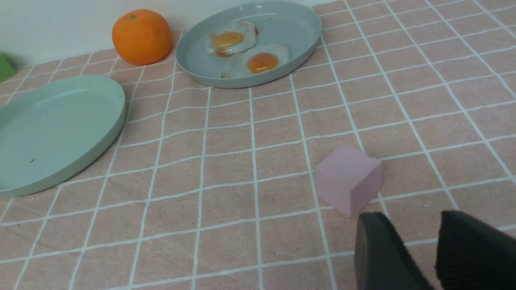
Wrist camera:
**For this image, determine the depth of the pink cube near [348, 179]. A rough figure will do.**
25 cm

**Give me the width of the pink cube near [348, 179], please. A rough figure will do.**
5 cm

